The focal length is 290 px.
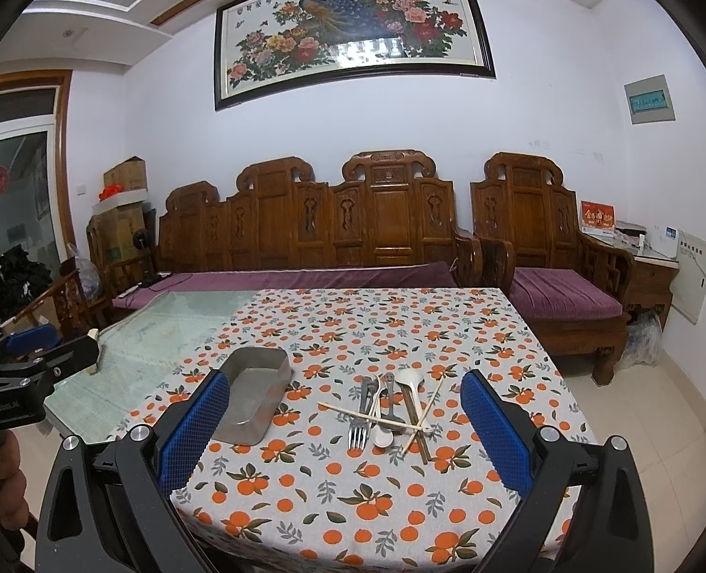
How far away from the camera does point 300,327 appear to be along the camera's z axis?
2.409ft

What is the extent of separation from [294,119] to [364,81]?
0.488 m

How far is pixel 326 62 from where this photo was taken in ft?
4.400

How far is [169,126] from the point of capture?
1.644 metres

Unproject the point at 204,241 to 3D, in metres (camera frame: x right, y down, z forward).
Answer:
(-1.024, -0.317, 1.779)

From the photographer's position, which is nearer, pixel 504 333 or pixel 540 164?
pixel 504 333

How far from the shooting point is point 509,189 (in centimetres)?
136.4

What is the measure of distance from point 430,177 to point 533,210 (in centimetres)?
63.5

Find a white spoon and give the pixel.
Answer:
(409, 382)

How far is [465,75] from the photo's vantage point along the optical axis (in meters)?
1.232

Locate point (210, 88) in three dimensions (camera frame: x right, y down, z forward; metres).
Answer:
(-1.015, -1.445, 1.502)

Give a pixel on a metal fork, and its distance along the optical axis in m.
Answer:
(360, 421), 0.416 m

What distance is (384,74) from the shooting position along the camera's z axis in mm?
1327

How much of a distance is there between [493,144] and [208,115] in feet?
6.186

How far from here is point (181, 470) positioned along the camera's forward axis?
0.203 ft

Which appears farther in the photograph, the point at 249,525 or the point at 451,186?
the point at 451,186

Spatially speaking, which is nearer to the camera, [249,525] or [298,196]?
[249,525]

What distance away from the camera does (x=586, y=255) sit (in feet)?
3.917

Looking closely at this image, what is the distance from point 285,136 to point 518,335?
1.630 m
